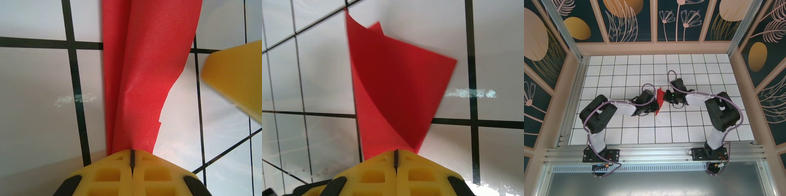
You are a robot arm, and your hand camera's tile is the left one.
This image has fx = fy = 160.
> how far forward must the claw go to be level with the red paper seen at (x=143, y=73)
0.019 m
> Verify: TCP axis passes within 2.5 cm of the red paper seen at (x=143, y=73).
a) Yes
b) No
b
